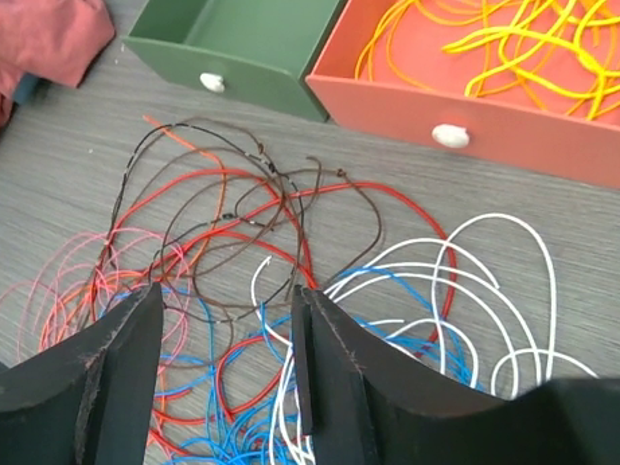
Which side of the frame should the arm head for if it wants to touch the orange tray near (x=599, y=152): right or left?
right
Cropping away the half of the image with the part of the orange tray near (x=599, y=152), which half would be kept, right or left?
left
